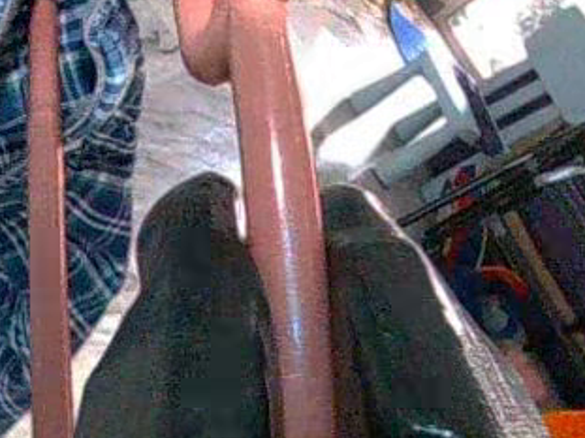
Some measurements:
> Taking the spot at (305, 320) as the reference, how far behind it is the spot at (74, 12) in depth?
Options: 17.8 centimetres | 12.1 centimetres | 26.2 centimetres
12.1 centimetres
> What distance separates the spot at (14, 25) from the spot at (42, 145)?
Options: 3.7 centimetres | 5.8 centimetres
3.7 centimetres
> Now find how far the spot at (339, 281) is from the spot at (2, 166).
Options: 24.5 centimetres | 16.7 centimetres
16.7 centimetres
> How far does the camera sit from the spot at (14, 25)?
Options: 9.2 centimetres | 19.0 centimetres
19.0 centimetres
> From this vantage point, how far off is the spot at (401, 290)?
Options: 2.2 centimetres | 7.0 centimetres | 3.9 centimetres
7.0 centimetres
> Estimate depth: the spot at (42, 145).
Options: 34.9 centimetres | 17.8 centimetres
17.8 centimetres
